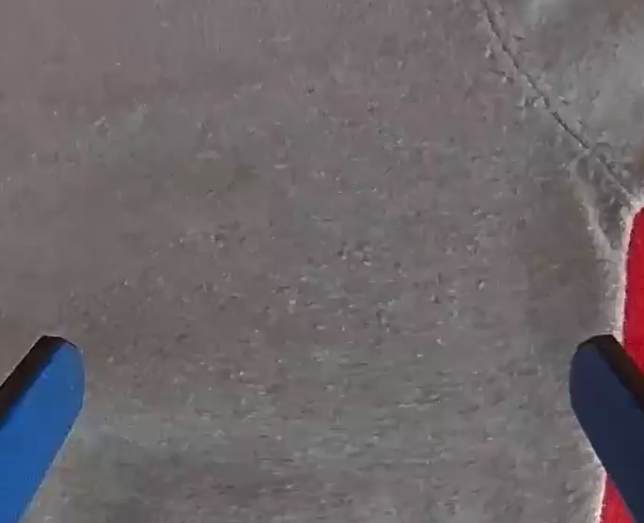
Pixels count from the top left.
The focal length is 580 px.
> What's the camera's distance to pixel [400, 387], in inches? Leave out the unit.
7.3
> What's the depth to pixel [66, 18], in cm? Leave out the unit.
21.5
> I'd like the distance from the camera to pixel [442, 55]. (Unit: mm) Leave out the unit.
194
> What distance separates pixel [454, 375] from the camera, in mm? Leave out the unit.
184
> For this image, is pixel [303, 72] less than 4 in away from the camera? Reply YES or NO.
NO.
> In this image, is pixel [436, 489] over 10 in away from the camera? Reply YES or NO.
NO.
